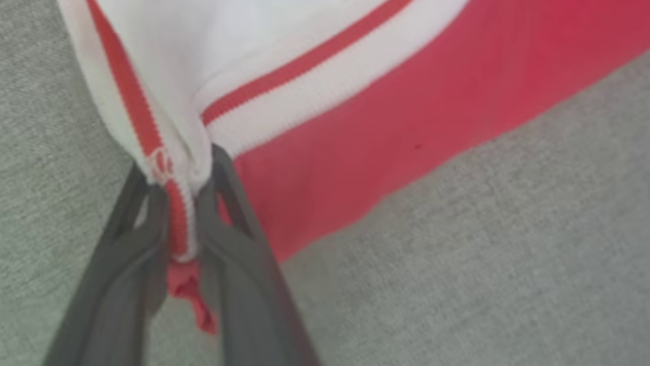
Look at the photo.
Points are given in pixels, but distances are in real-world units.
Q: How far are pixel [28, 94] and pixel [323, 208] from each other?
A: around 0.083 metres
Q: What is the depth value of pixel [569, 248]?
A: around 0.166 metres
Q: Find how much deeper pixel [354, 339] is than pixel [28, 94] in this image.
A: around 0.037 metres
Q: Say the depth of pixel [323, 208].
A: around 0.140 metres
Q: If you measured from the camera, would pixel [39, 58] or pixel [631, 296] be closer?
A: pixel [39, 58]
